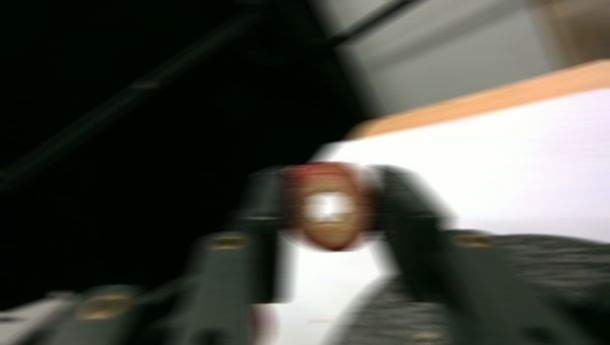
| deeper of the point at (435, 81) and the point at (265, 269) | the point at (435, 81) |
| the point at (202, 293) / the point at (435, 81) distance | 1.610 m |
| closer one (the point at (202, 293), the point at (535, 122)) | the point at (202, 293) |
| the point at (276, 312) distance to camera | 0.317 m |
